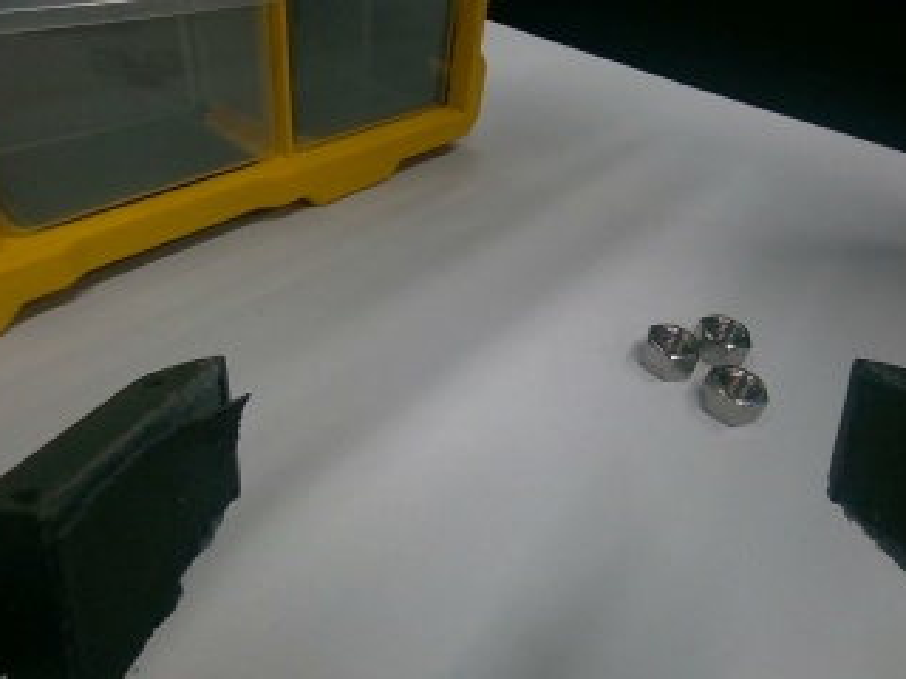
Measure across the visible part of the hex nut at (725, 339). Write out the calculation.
Actual span ≈ 2.1 cm
Endpoints: (700, 339), (751, 339)
Apparent span = 751 − 700 = 51 px
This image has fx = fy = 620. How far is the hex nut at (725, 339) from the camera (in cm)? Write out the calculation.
Depth = focal length × actual span / apparent span = 620 × 2.1 / 51 = 25.5 cm
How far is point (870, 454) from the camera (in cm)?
8.4
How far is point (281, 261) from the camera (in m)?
0.266
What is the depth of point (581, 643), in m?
0.161
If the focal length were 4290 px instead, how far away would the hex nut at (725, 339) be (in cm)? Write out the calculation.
Depth = focal length × actual span / apparent span = 4290 × 2.1 / 51 = 176.6 cm
